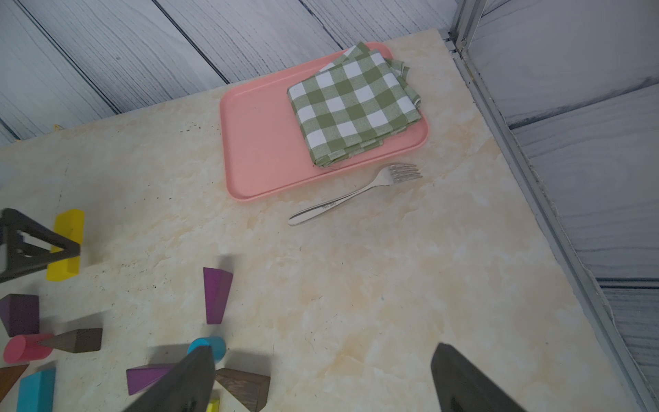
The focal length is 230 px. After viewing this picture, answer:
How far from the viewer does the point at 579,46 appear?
0.850 feet

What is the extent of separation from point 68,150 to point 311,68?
479mm

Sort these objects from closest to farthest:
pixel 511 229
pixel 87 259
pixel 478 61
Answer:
pixel 511 229, pixel 87 259, pixel 478 61

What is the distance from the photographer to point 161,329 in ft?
0.971

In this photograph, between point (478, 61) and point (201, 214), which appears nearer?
point (201, 214)

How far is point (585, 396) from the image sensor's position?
217mm

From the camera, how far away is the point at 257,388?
0.784 feet

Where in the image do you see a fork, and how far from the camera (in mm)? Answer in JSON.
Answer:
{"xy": [354, 196], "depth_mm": 319}

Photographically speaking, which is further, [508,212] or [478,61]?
[478,61]

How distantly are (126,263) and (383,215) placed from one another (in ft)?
1.228

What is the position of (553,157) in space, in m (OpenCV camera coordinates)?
(0.302, -0.076, 0.305)

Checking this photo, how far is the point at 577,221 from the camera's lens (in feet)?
0.946

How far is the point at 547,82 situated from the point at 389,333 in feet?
1.175

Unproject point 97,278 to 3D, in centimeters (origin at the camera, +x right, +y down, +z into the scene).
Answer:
(-33.0, 8.1, 33.4)

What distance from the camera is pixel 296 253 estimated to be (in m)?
0.304

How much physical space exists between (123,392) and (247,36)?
51.3 centimetres

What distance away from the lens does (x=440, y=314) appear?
0.843 feet

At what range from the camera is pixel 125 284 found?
0.325 metres
